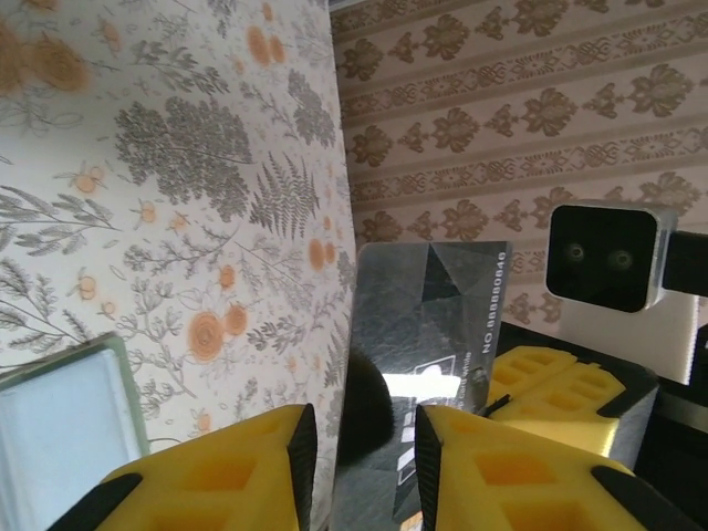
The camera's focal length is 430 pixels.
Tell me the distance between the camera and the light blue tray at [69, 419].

228 millimeters.

